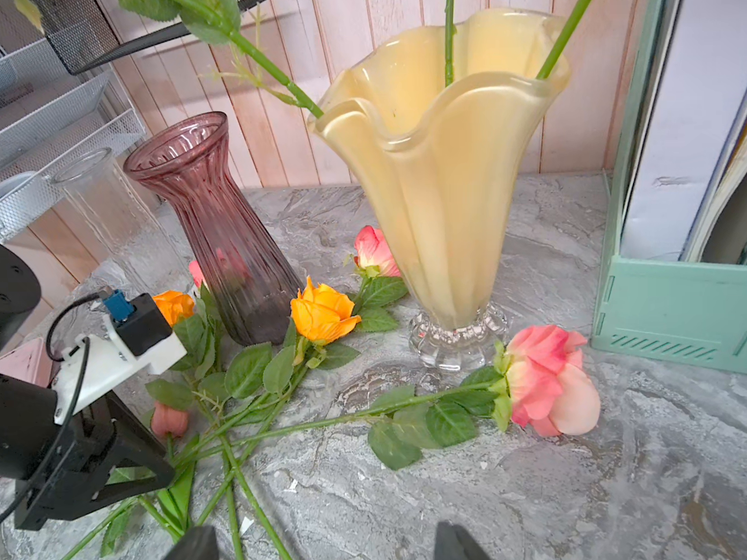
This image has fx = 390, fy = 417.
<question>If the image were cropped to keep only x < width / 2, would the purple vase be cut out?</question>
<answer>No</answer>
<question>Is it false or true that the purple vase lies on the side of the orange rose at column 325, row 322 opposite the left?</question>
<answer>False</answer>
